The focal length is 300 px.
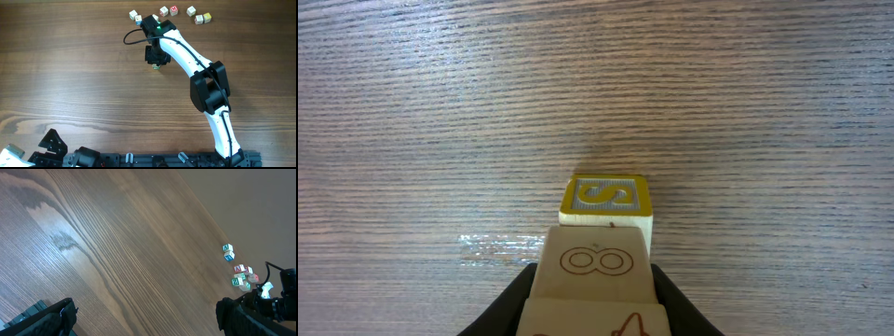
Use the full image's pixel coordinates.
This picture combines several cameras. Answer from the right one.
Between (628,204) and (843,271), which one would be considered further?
(843,271)

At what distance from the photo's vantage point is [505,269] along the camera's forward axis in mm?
147

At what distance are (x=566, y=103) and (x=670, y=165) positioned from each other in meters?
0.047

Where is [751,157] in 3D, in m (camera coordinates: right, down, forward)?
(0.060, -0.003, 0.114)

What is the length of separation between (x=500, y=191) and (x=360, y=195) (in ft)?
0.217

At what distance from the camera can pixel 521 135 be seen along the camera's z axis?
0.118 m

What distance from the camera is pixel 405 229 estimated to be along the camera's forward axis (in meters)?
0.142

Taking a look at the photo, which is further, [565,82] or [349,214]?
[349,214]

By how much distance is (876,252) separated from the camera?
0.416ft

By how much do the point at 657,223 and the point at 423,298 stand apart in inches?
5.15

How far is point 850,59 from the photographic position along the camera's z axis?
0.324 ft

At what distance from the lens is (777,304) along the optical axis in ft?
0.466

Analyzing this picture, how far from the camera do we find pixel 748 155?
4.50 inches

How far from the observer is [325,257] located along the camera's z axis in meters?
0.153

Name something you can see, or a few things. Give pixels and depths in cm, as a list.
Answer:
- pale wooden cube (596, 262): 8.1 cm

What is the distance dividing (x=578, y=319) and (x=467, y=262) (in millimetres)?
101

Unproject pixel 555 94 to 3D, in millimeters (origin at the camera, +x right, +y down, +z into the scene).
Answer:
(-14, -26, 111)

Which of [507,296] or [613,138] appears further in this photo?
[613,138]
